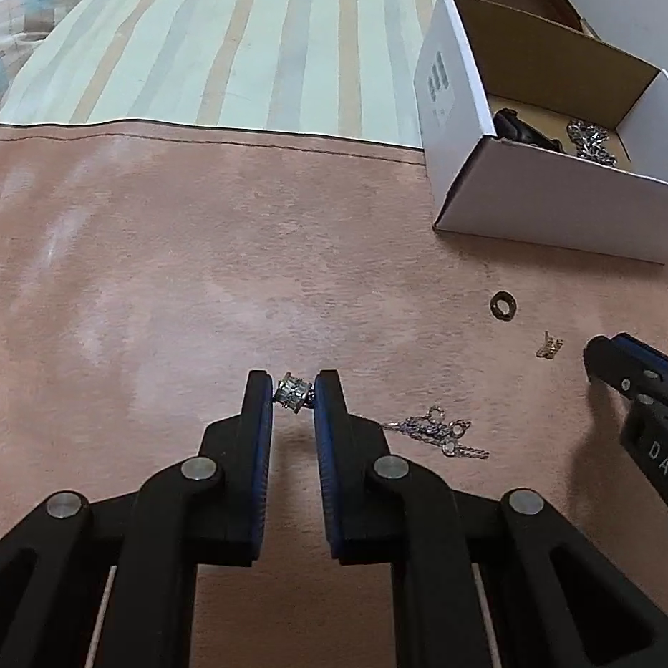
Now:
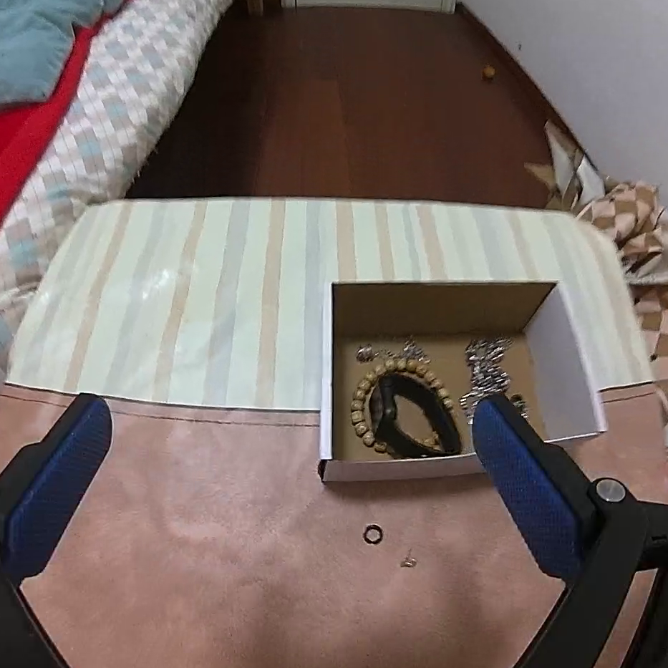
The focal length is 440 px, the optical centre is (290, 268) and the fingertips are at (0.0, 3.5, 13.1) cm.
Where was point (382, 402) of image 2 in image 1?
[512, 127]
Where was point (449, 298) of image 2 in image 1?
[562, 57]
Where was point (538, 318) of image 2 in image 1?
[635, 113]
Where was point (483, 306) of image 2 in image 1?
[590, 81]
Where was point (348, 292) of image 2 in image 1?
[464, 11]
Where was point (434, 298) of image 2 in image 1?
[549, 51]
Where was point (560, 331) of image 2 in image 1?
out of view
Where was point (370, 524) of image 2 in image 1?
[498, 291]
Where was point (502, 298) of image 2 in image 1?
[609, 76]
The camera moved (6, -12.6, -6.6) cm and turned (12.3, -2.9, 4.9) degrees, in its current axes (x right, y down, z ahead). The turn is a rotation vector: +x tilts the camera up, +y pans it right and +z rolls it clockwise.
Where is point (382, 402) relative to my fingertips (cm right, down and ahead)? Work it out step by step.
Match in image 1: (512, 127)
Lens distortion: too large to triangulate
Depth ≈ 27.1 cm
Right of the camera ≈ 6.0 cm
Down from the camera ≈ 8.7 cm
Offset = (right, down, depth) - fingertips = (6.0, 8.7, 27.1) - (0.0, 3.5, 13.1) = (6.0, 5.2, 14.0) cm
Would closing now pinch that exact spot? no
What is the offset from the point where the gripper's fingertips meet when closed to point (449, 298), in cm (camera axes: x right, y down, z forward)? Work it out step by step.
Match in image 1: (562, 57)
Lens distortion: too large to triangulate
Depth ≈ 29.8 cm
Right of the camera ≈ 11.3 cm
Down from the camera ≈ 2.2 cm
Offset = (right, down, depth) - fingertips = (11.3, 2.2, 29.8) - (0.0, 3.5, 13.1) = (11.3, -1.3, 16.7) cm
Would closing now pinch that exact spot? no
